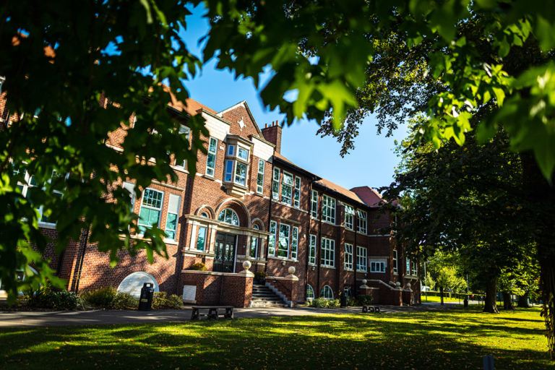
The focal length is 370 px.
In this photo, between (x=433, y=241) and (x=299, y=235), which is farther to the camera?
(x=299, y=235)

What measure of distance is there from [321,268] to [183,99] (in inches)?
1035

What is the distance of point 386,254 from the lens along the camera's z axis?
34.0 m

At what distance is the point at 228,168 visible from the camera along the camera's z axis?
2100 cm

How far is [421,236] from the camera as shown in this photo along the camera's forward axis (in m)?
8.95

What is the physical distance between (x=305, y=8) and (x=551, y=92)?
1.77m

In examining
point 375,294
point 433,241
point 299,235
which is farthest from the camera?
point 375,294

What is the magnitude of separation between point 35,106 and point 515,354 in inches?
430

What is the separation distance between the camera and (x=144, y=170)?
2.71 metres

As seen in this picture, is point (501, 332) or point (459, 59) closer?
point (459, 59)

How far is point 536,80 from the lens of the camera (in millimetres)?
1705

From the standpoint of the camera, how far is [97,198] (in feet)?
8.86

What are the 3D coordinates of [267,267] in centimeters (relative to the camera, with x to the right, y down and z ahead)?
(-65, 508, 2316)

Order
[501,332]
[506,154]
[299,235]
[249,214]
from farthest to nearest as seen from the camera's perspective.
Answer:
[299,235]
[249,214]
[501,332]
[506,154]

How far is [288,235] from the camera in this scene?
25484mm

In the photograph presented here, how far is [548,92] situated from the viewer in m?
1.53

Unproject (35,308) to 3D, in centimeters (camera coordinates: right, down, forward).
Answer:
(-796, 406, 1230)

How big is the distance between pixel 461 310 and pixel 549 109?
3303cm

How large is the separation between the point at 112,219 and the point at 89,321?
9.26 metres

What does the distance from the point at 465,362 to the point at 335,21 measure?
8.26 m

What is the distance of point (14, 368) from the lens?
16.7ft

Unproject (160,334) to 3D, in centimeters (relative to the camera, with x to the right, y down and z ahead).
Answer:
(-272, 346, 866)

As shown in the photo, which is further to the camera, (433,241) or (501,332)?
(501,332)
